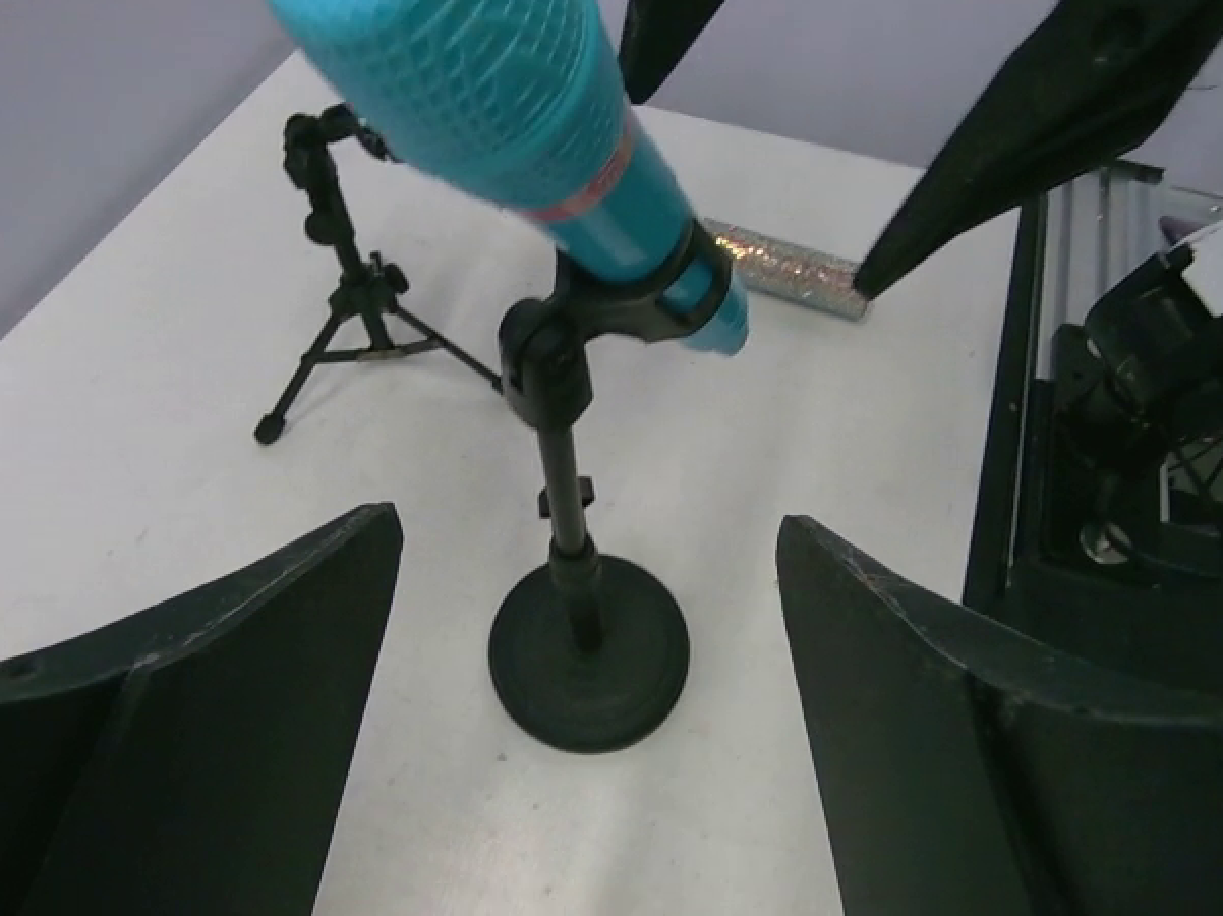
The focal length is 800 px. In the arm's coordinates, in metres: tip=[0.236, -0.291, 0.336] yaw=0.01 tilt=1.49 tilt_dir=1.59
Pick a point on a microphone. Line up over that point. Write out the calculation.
Microphone: pixel (467, 49)
Going straight down, the gripper lands at: (607, 822)
Gap right in the picture ≈ -0.016 m
Gap up in the picture ≈ 0.042 m
Picture right, in the arm's axes = (cos(yaw), sin(yaw)) = (cos(0.01), sin(0.01)) = (1.000, 0.010)
Picture up, in the arm's axes = (-sin(yaw), cos(yaw)) = (-0.010, 1.000)
Move = gap right · picture right + gap up · picture up = -0.016 · (1.000, 0.010) + 0.042 · (-0.010, 1.000) = (-0.016, 0.042) m
Goal = tip + move = (0.236, -0.291) + (-0.016, 0.042) = (0.220, -0.249) m
Distance to move = √((-0.016)² + 0.042²) = 0.045 m
Already lined up (within 0.02 m)? 0.045 ≥ 0.02, so no
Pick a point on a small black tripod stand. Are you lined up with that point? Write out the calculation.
Small black tripod stand: pixel (373, 283)
Going straight down, the gripper lands at: (607, 822)
Gap right in the picture ≈ -0.154 m
Gap up in the picture ≈ 0.296 m
Picture right, in the arm's axes = (cos(yaw), sin(yaw)) = (cos(0.01), sin(0.01)) = (1.000, 0.010)
Picture up, in the arm's axes = (-sin(yaw), cos(yaw)) = (-0.010, 1.000)
Move = gap right · picture right + gap up · picture up = -0.154 · (1.000, 0.010) + 0.296 · (-0.010, 1.000) = (-0.157, 0.294) m
Goal = tip + move = (0.236, -0.291) + (-0.157, 0.294) = (0.079, 0.003) m
Distance to move = √((-0.157)² + 0.294²) = 0.333 m
Lined up (within 0.02 m)? 0.333 ≥ 0.02, so no
